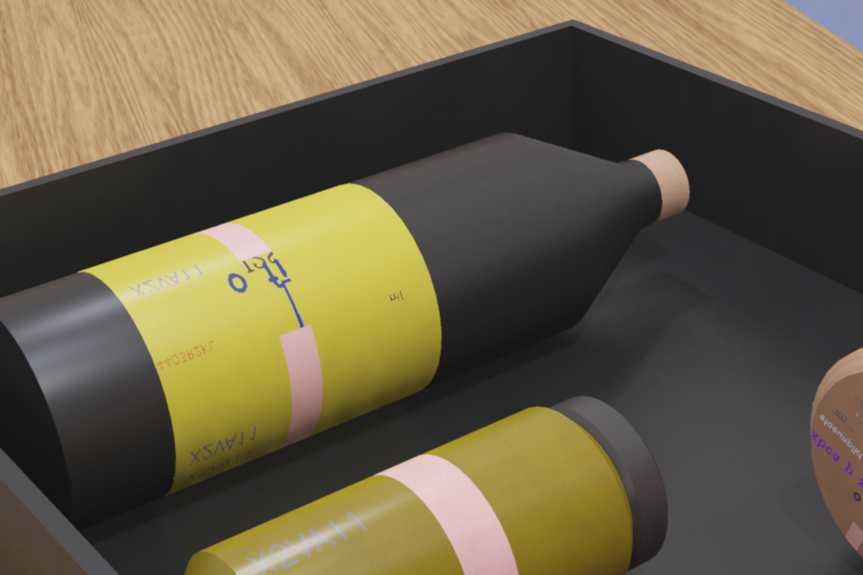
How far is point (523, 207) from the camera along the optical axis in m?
0.68

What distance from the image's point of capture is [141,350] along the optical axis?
594 millimetres

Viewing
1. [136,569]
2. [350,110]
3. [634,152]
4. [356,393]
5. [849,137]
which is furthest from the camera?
[634,152]

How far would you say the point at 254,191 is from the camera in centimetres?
79.3

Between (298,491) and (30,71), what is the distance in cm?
50.4

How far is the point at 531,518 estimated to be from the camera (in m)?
0.53

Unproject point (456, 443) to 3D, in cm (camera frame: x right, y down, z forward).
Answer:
(0.8, 5.0, 55.5)

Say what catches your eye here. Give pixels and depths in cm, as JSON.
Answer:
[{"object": "jar", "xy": [479, 508], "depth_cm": 52.7}]

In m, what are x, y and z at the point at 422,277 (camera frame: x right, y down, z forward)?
(-0.003, -0.004, 0.650)

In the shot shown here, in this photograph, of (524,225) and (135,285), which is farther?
(524,225)

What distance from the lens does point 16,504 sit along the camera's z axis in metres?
0.53

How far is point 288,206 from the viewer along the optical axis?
0.66m

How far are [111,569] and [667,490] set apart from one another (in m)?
0.23

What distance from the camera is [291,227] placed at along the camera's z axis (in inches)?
25.35

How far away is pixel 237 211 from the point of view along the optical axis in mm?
792

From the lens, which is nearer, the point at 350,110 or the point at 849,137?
the point at 849,137

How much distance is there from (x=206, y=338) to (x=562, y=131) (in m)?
0.34

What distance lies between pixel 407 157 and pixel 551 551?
1.123ft
